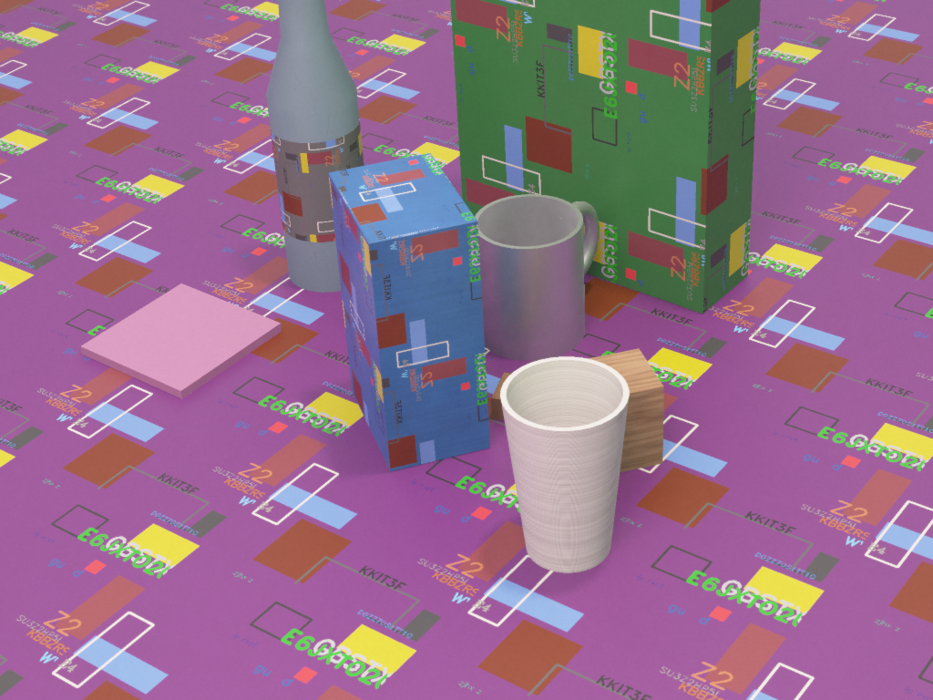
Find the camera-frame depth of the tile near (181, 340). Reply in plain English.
114.3 centimetres.
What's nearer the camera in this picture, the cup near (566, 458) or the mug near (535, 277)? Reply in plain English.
The cup sits closer.
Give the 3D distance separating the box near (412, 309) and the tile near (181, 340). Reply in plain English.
That's roughly 23.7 centimetres.
